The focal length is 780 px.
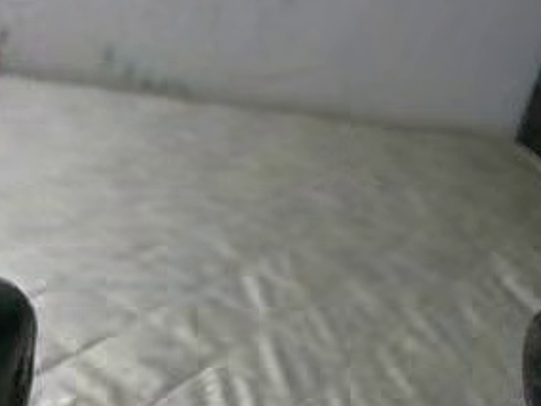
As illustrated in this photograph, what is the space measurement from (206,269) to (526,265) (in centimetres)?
49.9

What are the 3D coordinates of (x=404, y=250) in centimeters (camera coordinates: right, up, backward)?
(18.8, -6.8, -110.1)

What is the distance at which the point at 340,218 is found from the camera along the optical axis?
1.155 metres

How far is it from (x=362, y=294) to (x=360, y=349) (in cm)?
12.3

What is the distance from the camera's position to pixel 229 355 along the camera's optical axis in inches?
31.03

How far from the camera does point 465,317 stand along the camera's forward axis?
3.183 feet

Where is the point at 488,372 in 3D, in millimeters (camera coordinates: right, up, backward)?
(244, -191, -868)

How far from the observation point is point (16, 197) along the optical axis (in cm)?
99.2

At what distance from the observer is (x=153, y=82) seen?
58.33 inches

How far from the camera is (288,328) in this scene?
0.856 metres

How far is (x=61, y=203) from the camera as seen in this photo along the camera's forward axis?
3.309 feet

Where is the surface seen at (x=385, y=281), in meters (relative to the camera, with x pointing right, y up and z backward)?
(0.148, -0.102, -1.006)

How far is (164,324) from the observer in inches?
31.97

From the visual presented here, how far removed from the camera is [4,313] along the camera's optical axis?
0.295 feet
